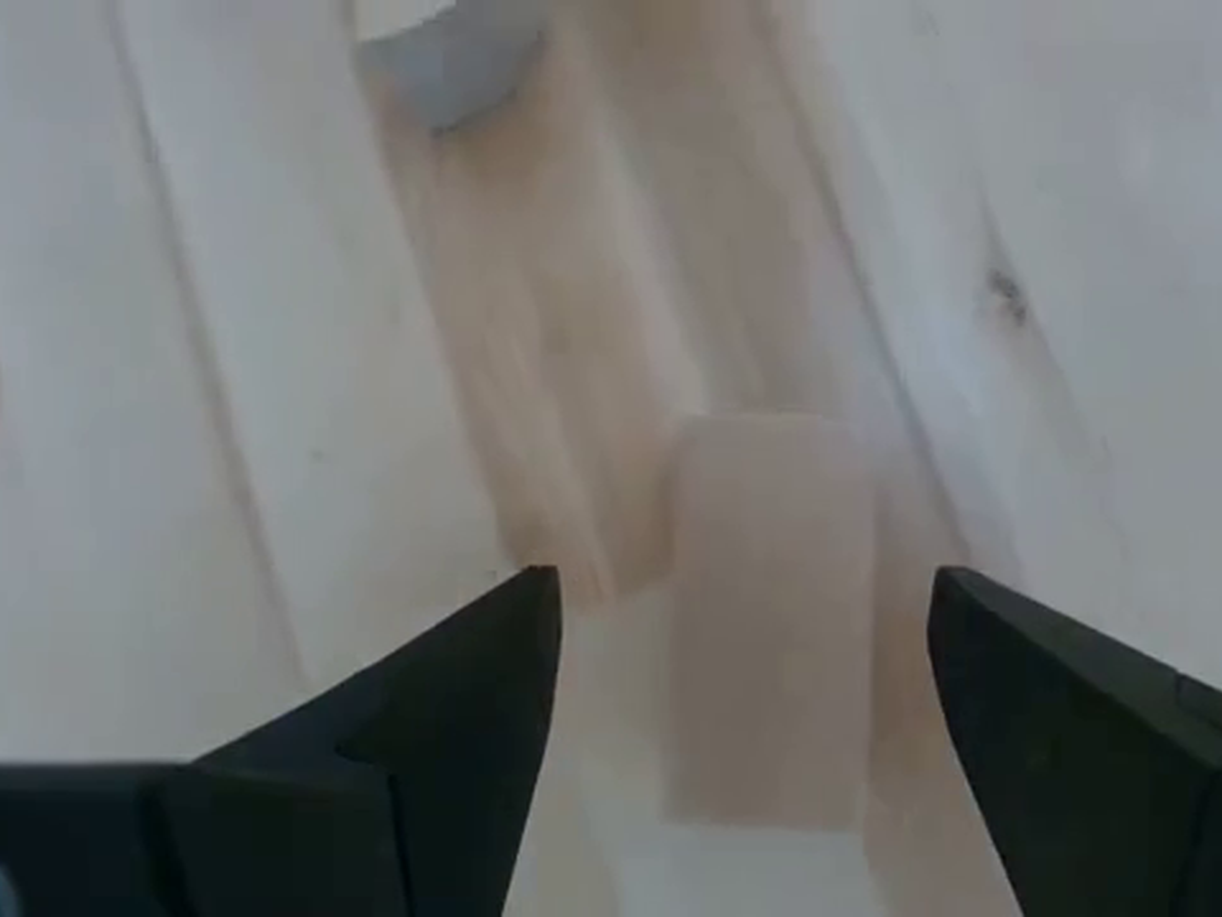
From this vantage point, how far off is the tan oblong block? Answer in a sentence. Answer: The picture puts the tan oblong block at a depth of 14.3cm.
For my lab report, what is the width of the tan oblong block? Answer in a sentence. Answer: The width across the tan oblong block works out to 3.5cm.
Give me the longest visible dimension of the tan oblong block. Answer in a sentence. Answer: The longest measurement of the tan oblong block is around 7.0cm.
